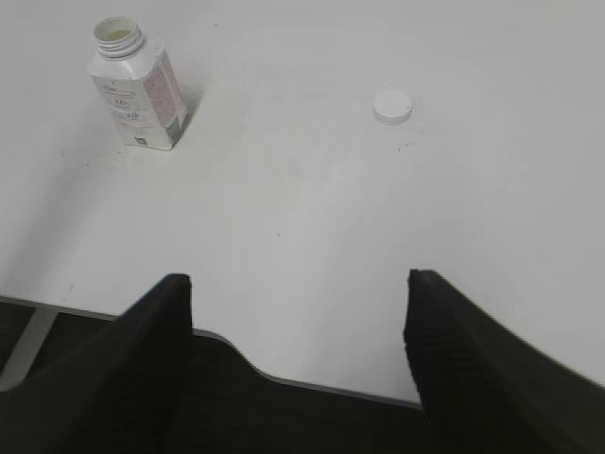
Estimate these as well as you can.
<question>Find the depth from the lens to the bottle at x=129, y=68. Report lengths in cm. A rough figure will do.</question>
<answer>39 cm.</answer>
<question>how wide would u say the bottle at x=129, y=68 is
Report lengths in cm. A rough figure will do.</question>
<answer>6 cm.</answer>
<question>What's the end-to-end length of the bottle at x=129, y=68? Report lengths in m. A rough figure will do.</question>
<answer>0.13 m.</answer>
